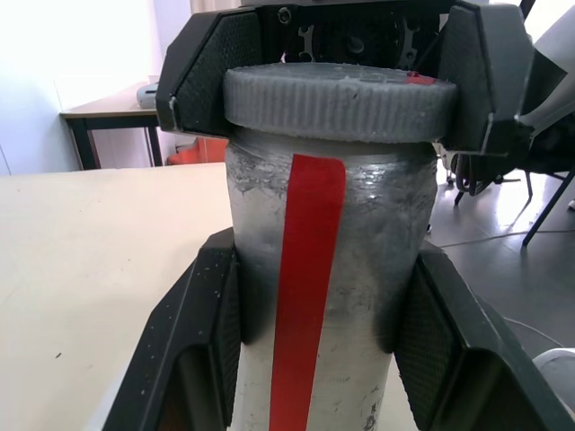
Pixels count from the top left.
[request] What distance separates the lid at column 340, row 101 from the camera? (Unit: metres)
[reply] 0.056 metres
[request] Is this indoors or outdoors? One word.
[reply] Indoors
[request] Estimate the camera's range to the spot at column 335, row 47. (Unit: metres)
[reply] 0.102 metres
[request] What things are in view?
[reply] A clear container with a ridged lid and a red stripe, black gripper fingers, a pale tabletop, and another table in the background.
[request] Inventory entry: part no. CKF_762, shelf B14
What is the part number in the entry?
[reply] CKF_762
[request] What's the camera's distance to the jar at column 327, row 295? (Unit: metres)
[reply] 0.069 metres
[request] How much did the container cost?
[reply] The photo can't tell me what the container cost.
